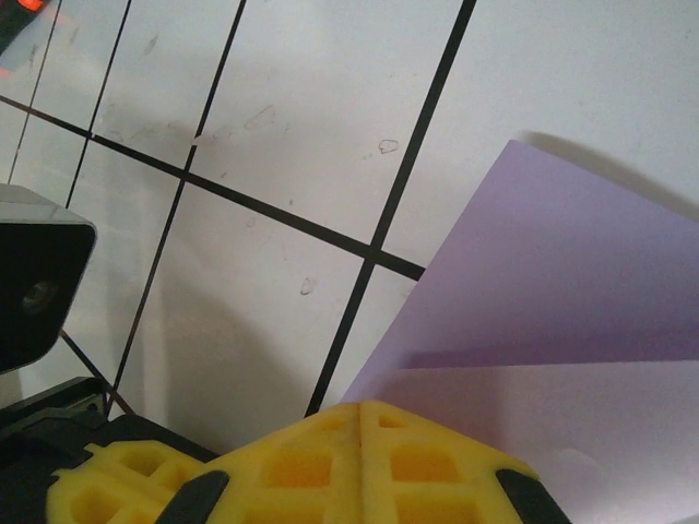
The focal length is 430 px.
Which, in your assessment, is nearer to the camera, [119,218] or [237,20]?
[237,20]

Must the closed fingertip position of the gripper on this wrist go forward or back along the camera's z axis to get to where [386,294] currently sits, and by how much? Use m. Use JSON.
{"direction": "forward", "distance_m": 0.024}

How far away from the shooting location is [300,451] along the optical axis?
0.232ft

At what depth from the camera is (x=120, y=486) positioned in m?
0.102

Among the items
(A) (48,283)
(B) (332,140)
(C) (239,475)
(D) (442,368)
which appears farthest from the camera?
(B) (332,140)

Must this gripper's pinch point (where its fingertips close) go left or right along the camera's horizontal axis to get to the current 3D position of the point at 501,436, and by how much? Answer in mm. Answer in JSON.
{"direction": "right", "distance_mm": 26}

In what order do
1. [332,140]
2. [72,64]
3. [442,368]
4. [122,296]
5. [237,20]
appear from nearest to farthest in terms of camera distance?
1. [442,368]
2. [332,140]
3. [237,20]
4. [122,296]
5. [72,64]

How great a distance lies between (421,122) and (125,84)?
0.578 ft

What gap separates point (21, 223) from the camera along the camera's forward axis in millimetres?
96

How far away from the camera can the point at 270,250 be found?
0.473 feet

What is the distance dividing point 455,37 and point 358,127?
36mm

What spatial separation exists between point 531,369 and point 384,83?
90mm

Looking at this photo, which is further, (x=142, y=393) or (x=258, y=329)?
(x=142, y=393)

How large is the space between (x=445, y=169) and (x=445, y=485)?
0.254ft

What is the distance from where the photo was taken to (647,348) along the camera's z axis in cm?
7.2

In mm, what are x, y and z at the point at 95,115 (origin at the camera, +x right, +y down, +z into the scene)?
(-139, -83, 234)

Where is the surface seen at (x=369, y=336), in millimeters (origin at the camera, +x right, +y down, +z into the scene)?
(6, 19, 118)

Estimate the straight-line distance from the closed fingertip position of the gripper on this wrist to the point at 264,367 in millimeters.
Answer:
54

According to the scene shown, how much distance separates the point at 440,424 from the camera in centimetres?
8.5

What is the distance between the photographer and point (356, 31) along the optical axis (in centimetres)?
13.5

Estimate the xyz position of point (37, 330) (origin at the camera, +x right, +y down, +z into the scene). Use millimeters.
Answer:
(-83, 17, 114)

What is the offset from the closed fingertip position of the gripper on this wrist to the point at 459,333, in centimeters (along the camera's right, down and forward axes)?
(2.0, -2.1, -0.5)

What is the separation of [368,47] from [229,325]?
0.102 metres

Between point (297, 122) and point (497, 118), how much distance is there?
67 mm

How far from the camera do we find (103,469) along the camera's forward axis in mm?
106

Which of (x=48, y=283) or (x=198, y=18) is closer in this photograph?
(x=48, y=283)

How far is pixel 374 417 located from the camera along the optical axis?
8.1cm
